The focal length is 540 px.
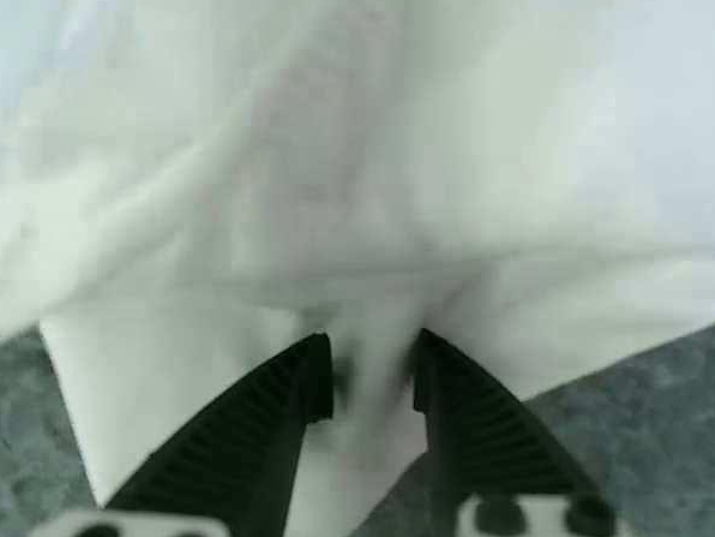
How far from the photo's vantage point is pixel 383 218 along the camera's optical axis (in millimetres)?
132

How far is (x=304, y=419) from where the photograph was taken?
117 mm

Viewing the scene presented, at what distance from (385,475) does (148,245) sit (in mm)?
83

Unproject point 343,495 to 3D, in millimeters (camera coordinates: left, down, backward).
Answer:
(3, 57, -139)

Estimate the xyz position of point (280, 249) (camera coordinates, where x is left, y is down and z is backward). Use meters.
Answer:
(0.019, -0.005, -0.136)

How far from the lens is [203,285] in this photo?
0.141 metres

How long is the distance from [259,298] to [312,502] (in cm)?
5.3

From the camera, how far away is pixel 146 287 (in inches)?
5.57

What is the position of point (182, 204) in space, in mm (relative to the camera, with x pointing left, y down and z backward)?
(42, -15, -132)

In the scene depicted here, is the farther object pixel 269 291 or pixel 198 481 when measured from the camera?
pixel 269 291

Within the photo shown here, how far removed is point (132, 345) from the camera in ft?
0.465

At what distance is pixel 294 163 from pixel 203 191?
0.076 feet

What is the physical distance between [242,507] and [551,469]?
4.8cm

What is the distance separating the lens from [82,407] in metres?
0.144

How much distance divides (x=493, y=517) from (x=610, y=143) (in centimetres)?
8.6

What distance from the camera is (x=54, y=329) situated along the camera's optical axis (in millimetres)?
143

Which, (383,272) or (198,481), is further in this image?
(383,272)

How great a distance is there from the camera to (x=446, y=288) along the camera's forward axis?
0.132 metres

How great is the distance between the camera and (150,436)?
14.0 centimetres

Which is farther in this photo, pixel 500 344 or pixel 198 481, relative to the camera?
pixel 500 344

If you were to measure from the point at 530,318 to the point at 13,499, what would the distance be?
14.9 cm
